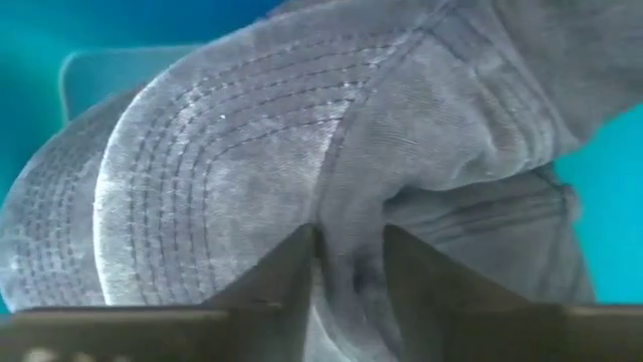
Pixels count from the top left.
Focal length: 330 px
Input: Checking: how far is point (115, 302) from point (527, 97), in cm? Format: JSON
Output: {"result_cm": 15.2}
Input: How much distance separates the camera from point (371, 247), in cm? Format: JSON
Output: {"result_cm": 10.3}
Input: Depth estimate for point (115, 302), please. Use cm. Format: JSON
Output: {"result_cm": 11.2}
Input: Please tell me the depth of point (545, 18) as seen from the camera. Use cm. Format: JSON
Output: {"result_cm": 9.5}
